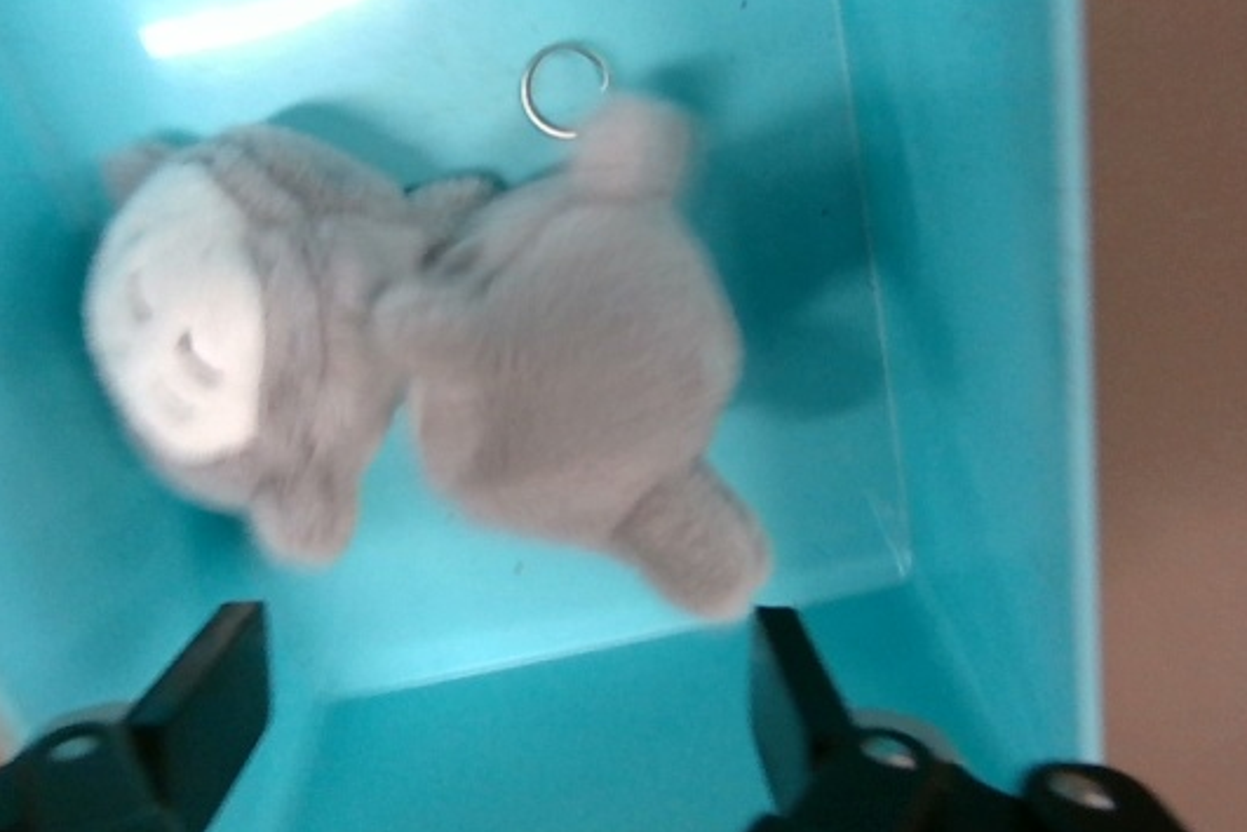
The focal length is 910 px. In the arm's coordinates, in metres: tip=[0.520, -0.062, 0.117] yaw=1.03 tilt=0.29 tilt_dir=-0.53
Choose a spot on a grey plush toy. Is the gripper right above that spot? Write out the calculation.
Grey plush toy: pixel (430, 360)
Spot straight below the gripper: (519, 527)
Offset right in the picture: about -0.018 m
Offset up in the picture: about 0.039 m
Picture right, in the arm's axes = (cos(yaw), sin(yaw)) = (cos(1.03), sin(1.03)) = (0.515, 0.857)
Picture up, in the arm's axes = (-sin(yaw), cos(yaw)) = (-0.857, 0.515)
Move = offset right * picture right + offset up * picture up = -0.018 * (0.515, 0.857) + 0.039 * (-0.857, 0.515) = (-0.043, 0.005) m
Target = tip + move = (0.520, -0.062) + (-0.043, 0.005) = (0.477, -0.057) m
Length of the move = sqrt((-0.043)^2 + 0.005^2) = 0.043 m
Lined up (within 0.02 m)? 0.043 >= 0.02, so no
